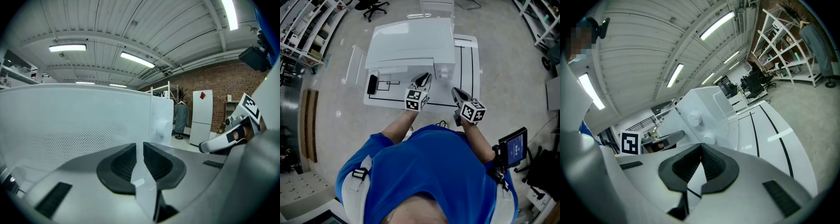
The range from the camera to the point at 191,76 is 2.093 metres.
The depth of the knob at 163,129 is 0.140 metres.
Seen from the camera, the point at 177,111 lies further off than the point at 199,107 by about 0.601 metres.
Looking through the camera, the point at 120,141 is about 0.106 metres away.
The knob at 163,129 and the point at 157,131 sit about 0.016 metres from each other.
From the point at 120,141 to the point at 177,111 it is 2.367 metres.
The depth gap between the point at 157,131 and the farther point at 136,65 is 2.554 metres.
